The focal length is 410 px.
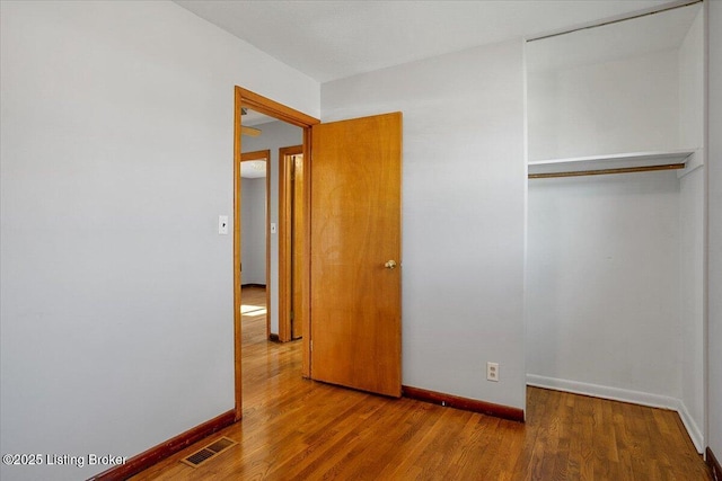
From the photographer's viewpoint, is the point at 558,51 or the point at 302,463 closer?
the point at 302,463

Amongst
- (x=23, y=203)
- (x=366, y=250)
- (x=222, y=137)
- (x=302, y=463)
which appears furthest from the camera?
(x=366, y=250)

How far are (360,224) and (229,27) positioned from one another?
59.9 inches

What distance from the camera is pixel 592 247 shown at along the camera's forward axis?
9.68 ft

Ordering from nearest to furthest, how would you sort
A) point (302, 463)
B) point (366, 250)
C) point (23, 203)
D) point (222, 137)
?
point (23, 203) < point (302, 463) < point (222, 137) < point (366, 250)

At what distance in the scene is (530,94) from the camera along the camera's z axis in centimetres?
311

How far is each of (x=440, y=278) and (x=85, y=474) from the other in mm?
2199

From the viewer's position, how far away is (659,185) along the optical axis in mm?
2746

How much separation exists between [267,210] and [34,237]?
2962 millimetres

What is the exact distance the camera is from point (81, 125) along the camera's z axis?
5.96 ft

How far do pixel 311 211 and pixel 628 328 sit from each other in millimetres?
2448

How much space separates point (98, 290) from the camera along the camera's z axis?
1872 mm

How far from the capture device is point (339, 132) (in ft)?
10.4

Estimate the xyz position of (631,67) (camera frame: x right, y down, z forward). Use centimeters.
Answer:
(184, -118, 281)

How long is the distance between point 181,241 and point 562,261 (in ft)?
8.54

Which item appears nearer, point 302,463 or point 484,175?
point 302,463

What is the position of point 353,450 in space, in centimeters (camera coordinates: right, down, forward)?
(-4, 113, 222)

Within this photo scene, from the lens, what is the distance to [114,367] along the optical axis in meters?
1.94

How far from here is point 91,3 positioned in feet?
6.06

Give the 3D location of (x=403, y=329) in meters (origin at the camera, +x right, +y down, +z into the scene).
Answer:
(0.31, 0.65, 3.01)

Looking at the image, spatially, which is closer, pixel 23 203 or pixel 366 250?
pixel 23 203

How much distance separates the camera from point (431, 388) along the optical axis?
114 inches

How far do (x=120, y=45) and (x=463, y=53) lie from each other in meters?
2.04
